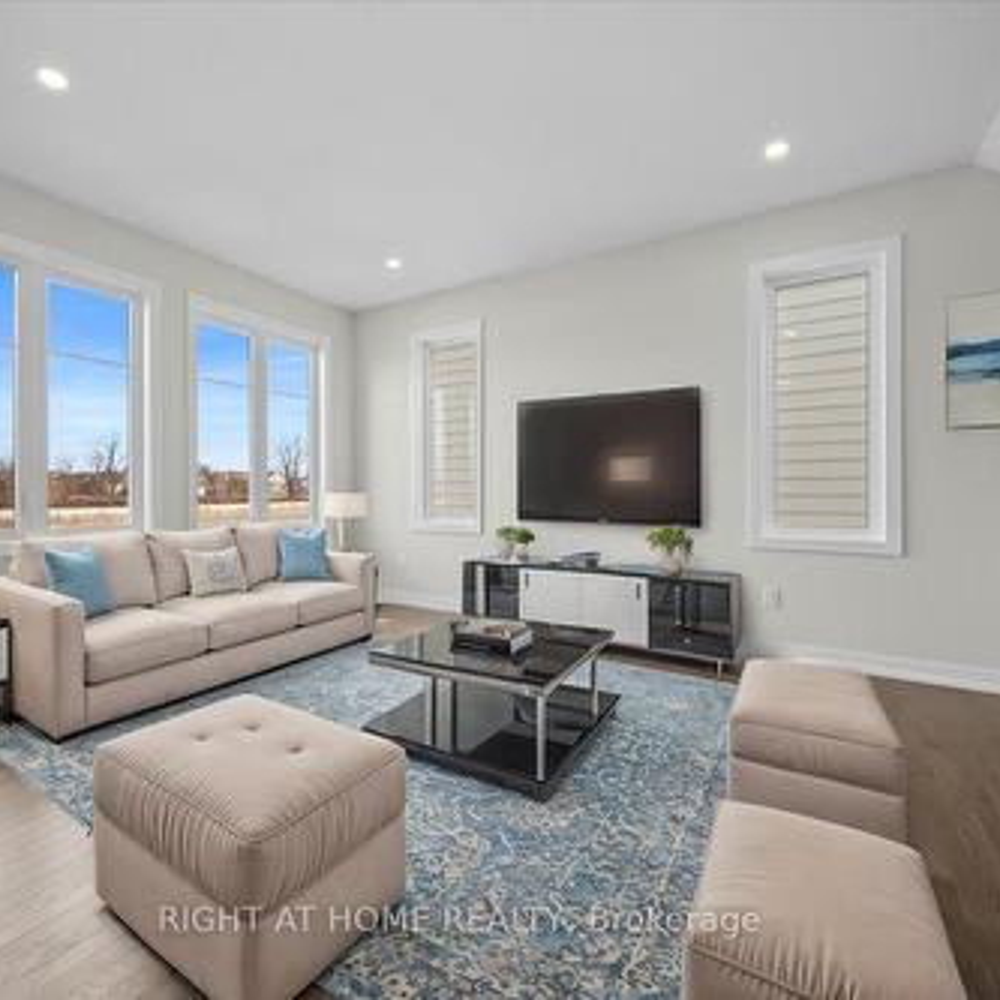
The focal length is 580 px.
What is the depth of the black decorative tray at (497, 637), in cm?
266.8
